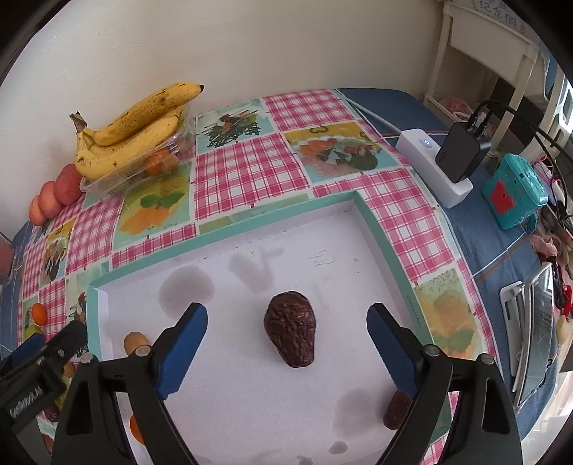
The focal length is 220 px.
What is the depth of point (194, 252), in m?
0.185
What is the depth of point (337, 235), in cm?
19.4
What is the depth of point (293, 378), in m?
0.146
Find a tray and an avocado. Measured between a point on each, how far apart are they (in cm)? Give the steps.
Tray: pixel (372, 229), depth ≈ 17.4 cm
Avocado: pixel (291, 329), depth ≈ 13.6 cm
Difference across the image ≈ 9.7 cm
Depth difference = 17.4 - 13.6 = 3.8 cm
Straight-line distance = sqrt(difference across the image^2 + depth difference^2) = sqrt(9.7^2 + 3.8^2) = 10.4 cm
